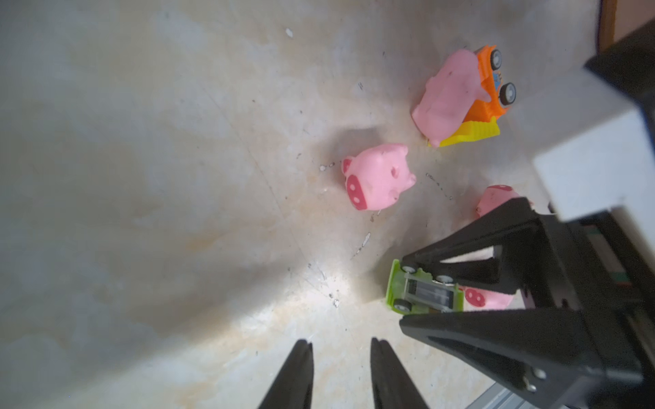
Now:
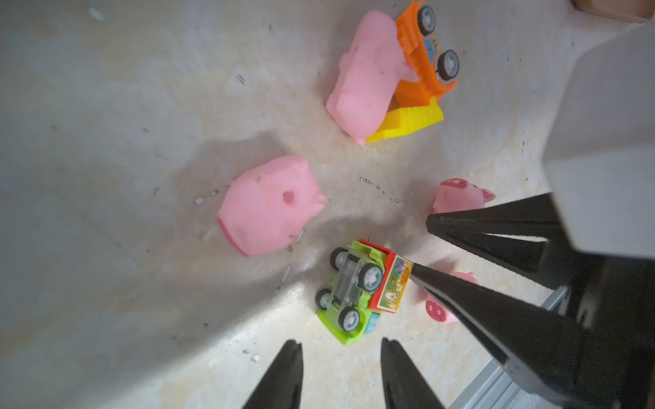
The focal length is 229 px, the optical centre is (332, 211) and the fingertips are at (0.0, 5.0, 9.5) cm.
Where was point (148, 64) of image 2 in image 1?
[310, 68]
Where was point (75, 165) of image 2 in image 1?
[259, 128]
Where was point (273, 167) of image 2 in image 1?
[387, 148]
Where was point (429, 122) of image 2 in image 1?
[489, 135]
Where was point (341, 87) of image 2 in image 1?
[434, 99]
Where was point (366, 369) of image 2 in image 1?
[410, 341]
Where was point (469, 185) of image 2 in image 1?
[514, 190]
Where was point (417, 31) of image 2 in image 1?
[488, 66]
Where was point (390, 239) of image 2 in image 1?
[441, 229]
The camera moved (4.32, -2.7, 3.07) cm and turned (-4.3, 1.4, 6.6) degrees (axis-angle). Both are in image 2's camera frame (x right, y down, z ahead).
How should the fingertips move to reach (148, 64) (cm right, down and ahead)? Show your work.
In image 1: (310, 68)
Lens distortion: small
Corrected for the turn = (310, 68) rotated by (4.3, -1.4, -6.6) degrees = (285, 46)
Disparity in x = 285 - 148 = 137 px
Pixels from centre = 285 - 332 = -47 px
Depth = (focal length × move right - pixels from centre × move ahead) / disparity = (229 × 4.32 - (-47) × 3.07) / 137 = (989.28 - (-144.29)) / 137 = 1133.57 / 137 = 8.3 cm
Right of the camera ≈ -6.6 cm
Down from the camera ≈ -5.0 cm
From the fingertips = (right, down, depth) - fingertips = (-6.6, -5.0, 8.3) - (0.0, 5.0, 9.5) = (-6.6, -10.0, -1.2) cm
Is that point where the fingertips would close? no
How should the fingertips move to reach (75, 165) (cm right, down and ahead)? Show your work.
In image 1: (259, 128)
Lens distortion: small
Corrected for the turn = (259, 128) rotated by (4.3, -1.4, -6.6) degrees = (240, 117)
Disparity in x = 240 - 75 = 165 px
Pixels from centre = 240 - 332 = -92 px
Depth = (focal length × move right - pixels from centre × move ahead) / disparity = (229 × 4.32 - (-92) × 3.07) / 165 = (989.28 - (-282.44)) / 165 = 1271.72 / 165 = 7.7 cm
Right of the camera = (x - centre x) × depth / focal length = (75 - 332) × 7.7 / 229 = -8.6 cm
Down from the camera = (y - centre y) × depth / focal length = (165 - 211) × 7.7 / 229 = -1.5 cm
From the fingertips = (right, down, depth) - fingertips = (-8.6, -1.5, 7.7) - (0.0, 5.0, 9.5) = (-8.6, -6.5, -1.8) cm
Is that point where the fingertips would close? no
